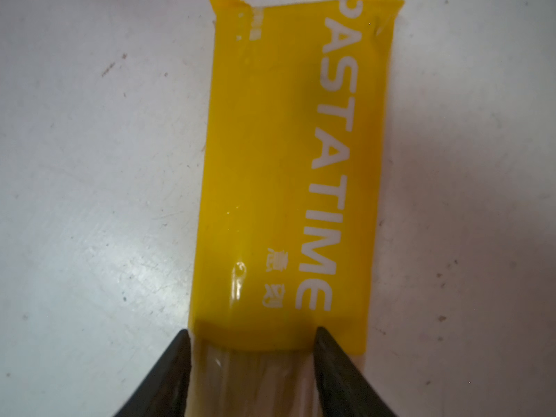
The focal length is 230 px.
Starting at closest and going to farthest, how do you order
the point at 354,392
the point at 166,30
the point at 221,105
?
the point at 354,392
the point at 221,105
the point at 166,30

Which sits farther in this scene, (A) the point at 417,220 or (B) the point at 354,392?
(A) the point at 417,220

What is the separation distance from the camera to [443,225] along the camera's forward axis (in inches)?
5.23

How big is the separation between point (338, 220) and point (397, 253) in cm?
5.1

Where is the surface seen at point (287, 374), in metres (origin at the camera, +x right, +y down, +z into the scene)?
(0.003, 0.063, 0.097)

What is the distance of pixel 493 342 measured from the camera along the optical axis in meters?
0.13

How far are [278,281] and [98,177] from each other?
0.11 meters

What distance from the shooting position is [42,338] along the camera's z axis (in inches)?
4.25

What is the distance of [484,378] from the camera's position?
132 millimetres

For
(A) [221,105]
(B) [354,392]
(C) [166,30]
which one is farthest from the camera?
(C) [166,30]

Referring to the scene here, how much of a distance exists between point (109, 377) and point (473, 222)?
0.666ft

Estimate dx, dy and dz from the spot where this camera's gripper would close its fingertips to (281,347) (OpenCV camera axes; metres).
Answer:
(0.015, 0.002, 0.001)

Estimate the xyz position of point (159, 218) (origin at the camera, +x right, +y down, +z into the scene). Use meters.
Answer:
(-0.063, 0.005, 0.117)

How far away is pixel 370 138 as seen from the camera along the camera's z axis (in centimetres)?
10.4

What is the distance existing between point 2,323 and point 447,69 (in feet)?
0.88

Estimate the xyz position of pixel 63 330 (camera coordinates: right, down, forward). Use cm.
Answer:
(-11.3, 6.0, 10.9)

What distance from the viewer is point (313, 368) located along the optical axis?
0.325 feet

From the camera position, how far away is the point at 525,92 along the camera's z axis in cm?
14.0

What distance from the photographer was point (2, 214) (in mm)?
107

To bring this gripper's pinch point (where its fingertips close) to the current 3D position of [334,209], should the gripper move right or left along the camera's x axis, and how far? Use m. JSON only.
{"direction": "right", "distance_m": 0.036}

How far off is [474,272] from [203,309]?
136mm

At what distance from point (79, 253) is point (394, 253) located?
0.17 meters

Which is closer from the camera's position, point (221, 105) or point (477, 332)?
point (221, 105)

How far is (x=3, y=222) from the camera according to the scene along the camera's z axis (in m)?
0.11

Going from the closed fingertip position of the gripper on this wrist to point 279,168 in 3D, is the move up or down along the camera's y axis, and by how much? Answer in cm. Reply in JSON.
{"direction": "up", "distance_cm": 6.6}

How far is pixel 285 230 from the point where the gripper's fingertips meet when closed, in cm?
4.5
